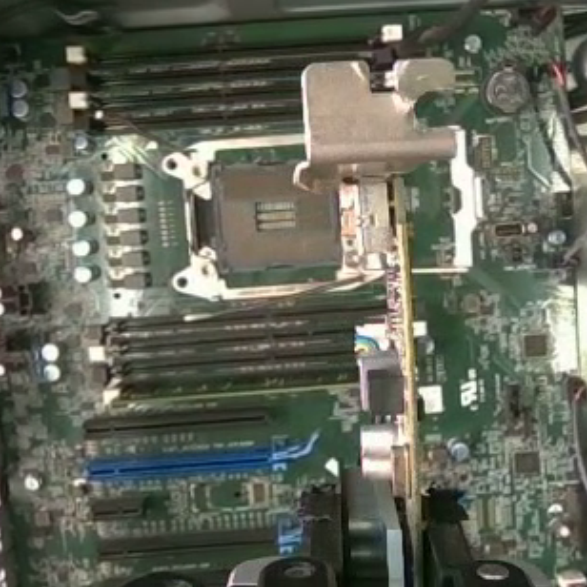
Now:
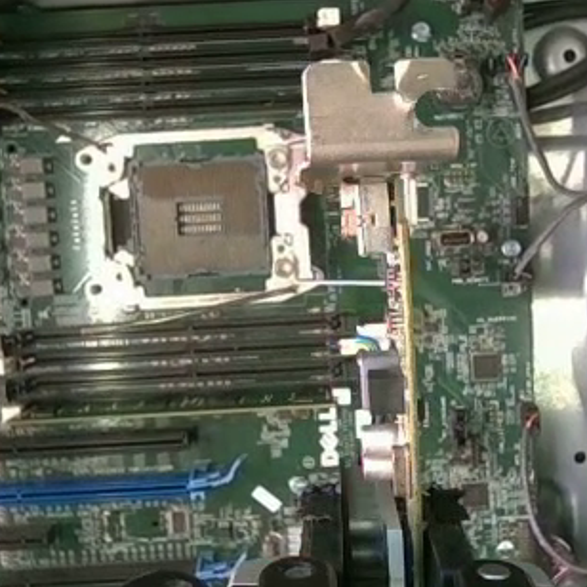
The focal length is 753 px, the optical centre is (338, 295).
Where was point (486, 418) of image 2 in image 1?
[537, 392]
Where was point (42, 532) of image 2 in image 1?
[137, 504]
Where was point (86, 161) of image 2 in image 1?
[172, 166]
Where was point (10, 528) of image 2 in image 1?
[108, 501]
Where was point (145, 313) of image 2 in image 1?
[228, 303]
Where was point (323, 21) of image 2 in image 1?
[387, 37]
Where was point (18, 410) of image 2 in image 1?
[117, 392]
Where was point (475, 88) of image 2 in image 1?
[523, 93]
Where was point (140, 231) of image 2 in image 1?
[222, 229]
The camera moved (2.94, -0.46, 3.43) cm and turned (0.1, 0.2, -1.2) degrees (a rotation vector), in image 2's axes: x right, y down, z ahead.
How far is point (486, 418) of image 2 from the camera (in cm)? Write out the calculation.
Match in image 1: (537, 392)
Lens distortion: small
With the camera's turn undone = (537, 392) rotated by (-0.1, -0.2, 1.2) degrees = (532, 397)
Shift in x = 532 − 486 = 46 px
Pixels from centre = 532 − 338 = 194 px
Depth = (focal length × move right − pixels from centre × move ahead) ÷ shift = (753 × 2.94 − 194 × 3.43) ÷ 46 = (2213.82 − 665.42) ÷ 46 = 1548.4 ÷ 46 = 33.7 cm
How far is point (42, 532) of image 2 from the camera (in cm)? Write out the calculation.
Match in image 1: (137, 504)
Lens distortion: small
With the camera's turn undone = (137, 504) rotated by (-0.1, -0.2, 1.2) degrees = (130, 501)
Shift in x = 130 − 42 = 88 px
Pixels from centre = 130 − 338 = -208 px
Depth = (focal length × move right − pixels from centre × move ahead) ÷ shift = (753 × 2.94 − (-208) × 3.43) ÷ 88 = (2213.82 − (-713.44)) ÷ 88 = 2927.26 ÷ 88 = 33.3 cm
